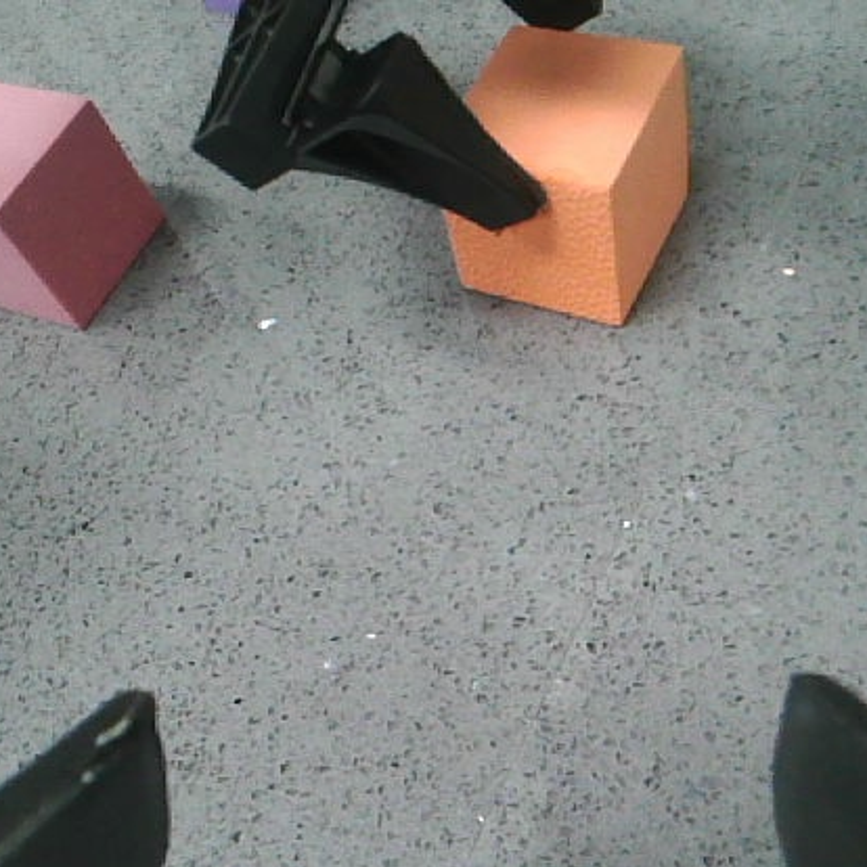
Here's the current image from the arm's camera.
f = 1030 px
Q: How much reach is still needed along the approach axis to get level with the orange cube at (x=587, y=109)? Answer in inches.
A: 9 inches from the fingertips.
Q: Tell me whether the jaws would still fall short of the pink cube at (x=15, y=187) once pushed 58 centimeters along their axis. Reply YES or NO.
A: NO
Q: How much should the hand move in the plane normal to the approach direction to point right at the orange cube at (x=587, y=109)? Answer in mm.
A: You'd move 31 millimeters to the right and 65 millimeters up.
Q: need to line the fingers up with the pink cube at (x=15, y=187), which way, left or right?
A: From what I can see, left.
